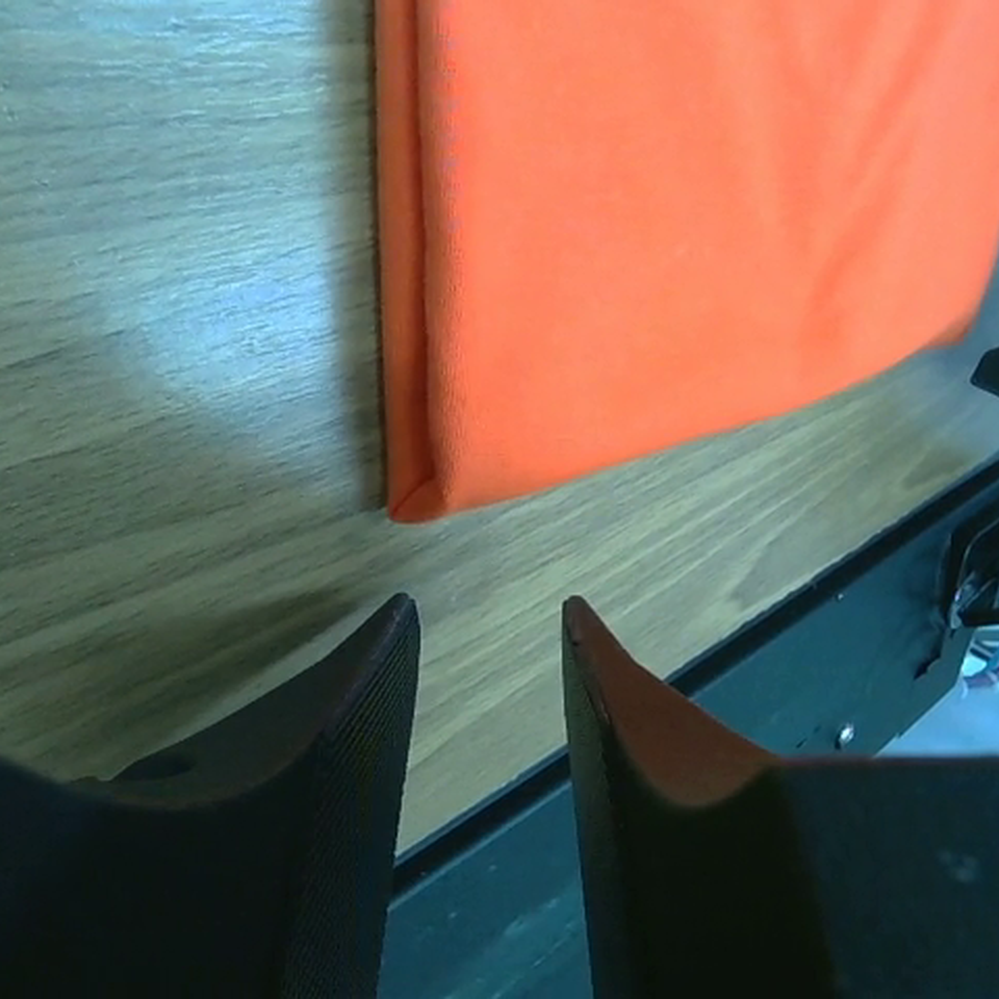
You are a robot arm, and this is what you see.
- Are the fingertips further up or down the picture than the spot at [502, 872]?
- up
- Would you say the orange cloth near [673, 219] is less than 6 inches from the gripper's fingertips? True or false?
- true
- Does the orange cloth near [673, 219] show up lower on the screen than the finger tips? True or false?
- false
